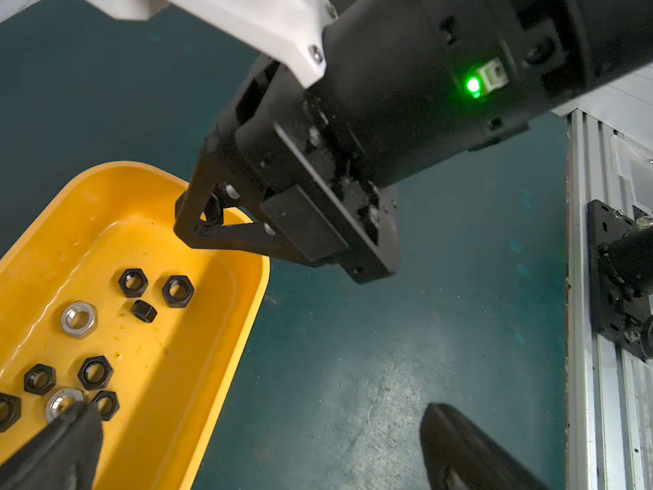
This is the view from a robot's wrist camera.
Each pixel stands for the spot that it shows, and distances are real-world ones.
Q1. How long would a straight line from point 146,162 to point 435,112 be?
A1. Roughly 30.2 cm

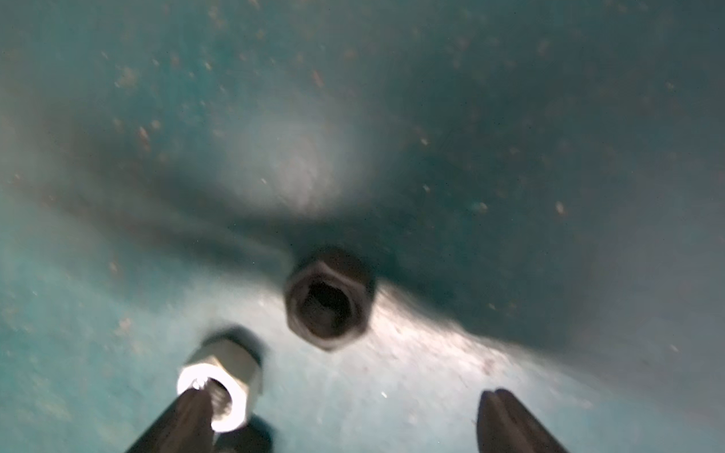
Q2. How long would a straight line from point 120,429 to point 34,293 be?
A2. Roughly 6.0 cm

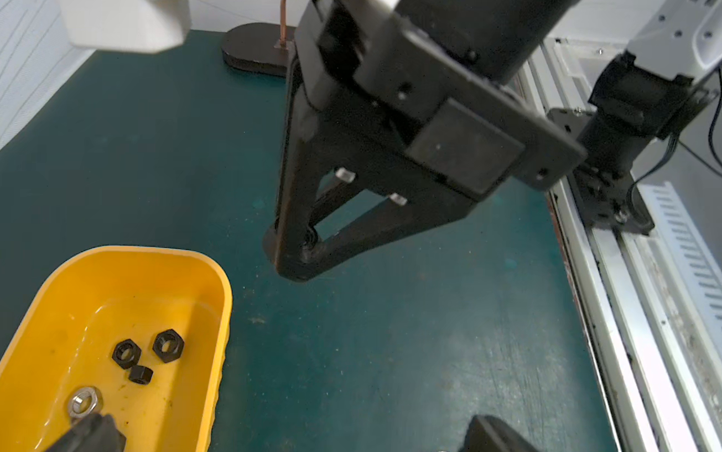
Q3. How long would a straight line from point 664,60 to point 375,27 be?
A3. Roughly 44.8 cm

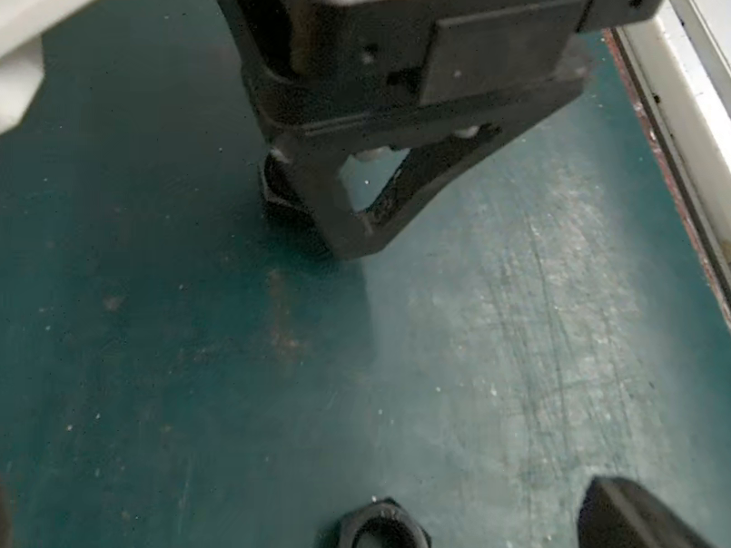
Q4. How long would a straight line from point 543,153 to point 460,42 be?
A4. Roughly 12.9 cm

